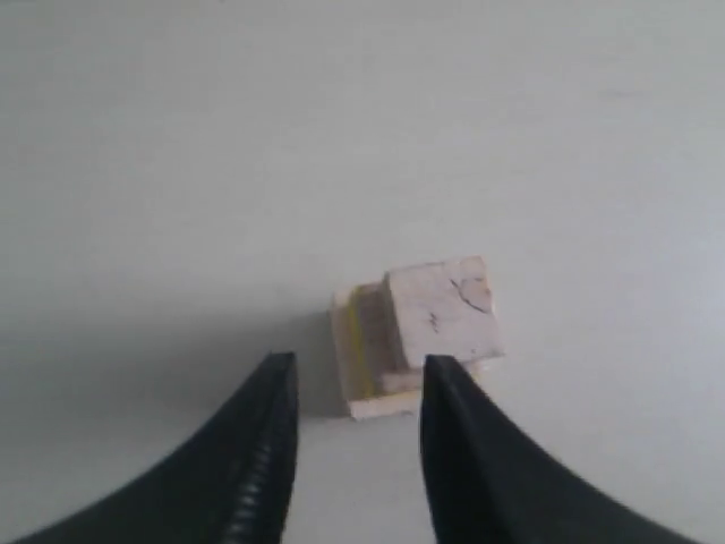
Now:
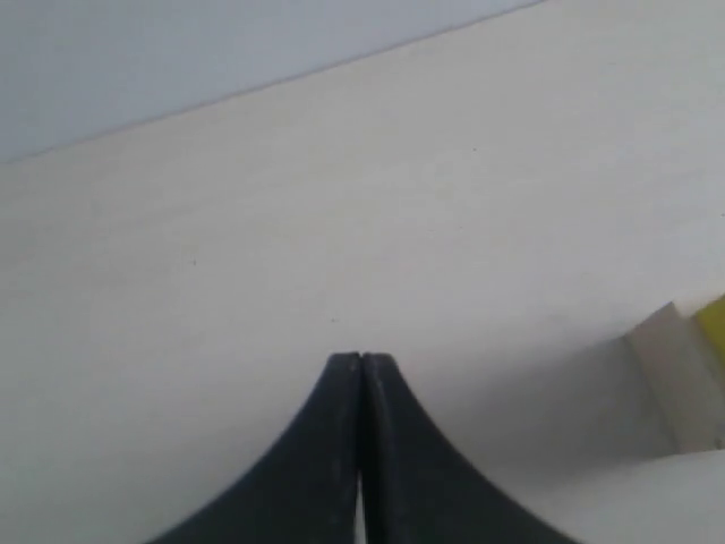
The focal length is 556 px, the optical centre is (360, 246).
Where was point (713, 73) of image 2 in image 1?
[478, 95]
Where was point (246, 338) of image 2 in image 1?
out of view
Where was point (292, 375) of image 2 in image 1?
[19, 295]
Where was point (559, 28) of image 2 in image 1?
[363, 18]
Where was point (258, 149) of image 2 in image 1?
[41, 66]
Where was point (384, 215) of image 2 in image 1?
[150, 161]
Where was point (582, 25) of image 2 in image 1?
[385, 21]
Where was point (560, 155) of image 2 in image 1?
[326, 140]
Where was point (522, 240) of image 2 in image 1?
[269, 211]
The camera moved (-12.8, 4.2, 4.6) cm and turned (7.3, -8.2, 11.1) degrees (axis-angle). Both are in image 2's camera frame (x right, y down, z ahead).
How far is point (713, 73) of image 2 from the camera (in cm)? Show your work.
Match in image 1: (478, 95)
Lens distortion: small
Without the rotation = (478, 95) rotated by (-7.3, 8.2, -11.1) degrees = (534, 137)
Disparity in x = 534 - 713 = -179 px
Pixels from centre = 534 - 360 = 174 px
Depth = (focal length · move right - pixels from centre · move ahead) / disparity = (556 · (-12.8) - 174 · 4.6) / (-179) = (-7116.8 - 800.4) / (-179) = -7917.2 / (-179) = 44.2 cm
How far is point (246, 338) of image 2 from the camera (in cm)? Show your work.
Match in image 1: out of view, so can't triangulate
Depth by eye ≈ 40.6 cm
